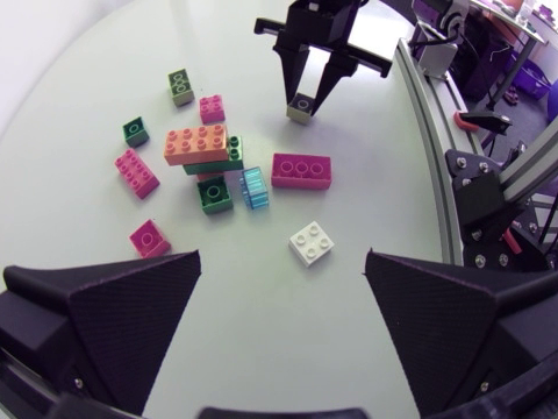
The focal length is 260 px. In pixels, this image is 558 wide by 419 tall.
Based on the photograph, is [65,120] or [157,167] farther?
[65,120]

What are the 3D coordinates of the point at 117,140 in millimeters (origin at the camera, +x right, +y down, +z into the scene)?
(-232, -95, 320)

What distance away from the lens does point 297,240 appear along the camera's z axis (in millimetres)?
256

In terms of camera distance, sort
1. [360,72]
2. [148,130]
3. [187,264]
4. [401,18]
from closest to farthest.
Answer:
[187,264] → [148,130] → [360,72] → [401,18]

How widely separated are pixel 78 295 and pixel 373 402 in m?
0.270

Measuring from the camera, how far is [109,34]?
1.538 ft

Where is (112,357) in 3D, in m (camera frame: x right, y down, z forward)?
(-0.044, 0.040, 0.051)

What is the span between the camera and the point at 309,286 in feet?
0.818

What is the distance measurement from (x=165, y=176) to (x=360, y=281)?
250 mm

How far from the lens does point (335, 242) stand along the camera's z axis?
268mm

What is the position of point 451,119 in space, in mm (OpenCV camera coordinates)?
(240, -120, 294)

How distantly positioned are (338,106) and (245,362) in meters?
0.336

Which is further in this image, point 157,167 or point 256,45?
point 256,45

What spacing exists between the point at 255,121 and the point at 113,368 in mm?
322

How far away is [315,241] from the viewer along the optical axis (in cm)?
25.9

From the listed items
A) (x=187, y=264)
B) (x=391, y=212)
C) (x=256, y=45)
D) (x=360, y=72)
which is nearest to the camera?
(x=187, y=264)

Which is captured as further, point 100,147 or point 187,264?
point 100,147

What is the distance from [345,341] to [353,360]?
22mm

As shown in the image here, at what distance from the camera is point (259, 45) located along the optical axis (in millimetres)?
406

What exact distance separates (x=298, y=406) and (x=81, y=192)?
36.3 centimetres

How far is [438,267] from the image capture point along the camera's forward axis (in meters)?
0.070

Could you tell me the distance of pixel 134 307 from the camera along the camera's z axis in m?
0.065

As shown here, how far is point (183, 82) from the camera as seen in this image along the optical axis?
0.338 metres
